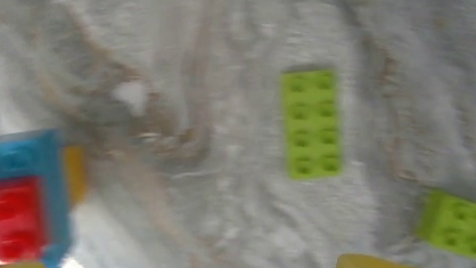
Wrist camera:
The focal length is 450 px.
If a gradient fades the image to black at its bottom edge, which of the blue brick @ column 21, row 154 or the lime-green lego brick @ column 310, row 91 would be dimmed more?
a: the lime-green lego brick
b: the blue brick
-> b
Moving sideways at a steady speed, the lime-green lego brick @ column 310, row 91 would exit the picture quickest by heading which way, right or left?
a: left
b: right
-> b
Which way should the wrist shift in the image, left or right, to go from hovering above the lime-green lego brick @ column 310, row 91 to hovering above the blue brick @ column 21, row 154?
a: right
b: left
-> b
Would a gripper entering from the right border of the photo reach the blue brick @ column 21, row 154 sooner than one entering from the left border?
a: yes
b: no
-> b
